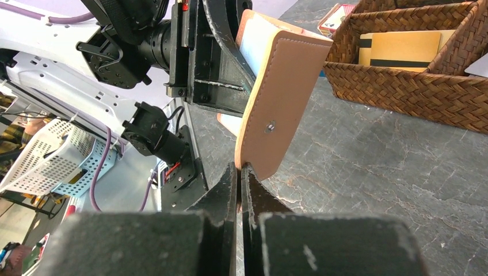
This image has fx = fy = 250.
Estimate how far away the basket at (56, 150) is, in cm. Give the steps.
Actual span ≈ 24.4 cm
Edges: (28, 193), (75, 127)
Apparent span = √((75 − 28)² + (193 − 127)²) = 81 px
Depth = focal length × actual span ÷ apparent span = 250 × 24.4 ÷ 81 = 75.3 cm
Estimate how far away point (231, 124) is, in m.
0.228
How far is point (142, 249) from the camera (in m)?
0.031
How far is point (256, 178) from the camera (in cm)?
11.3
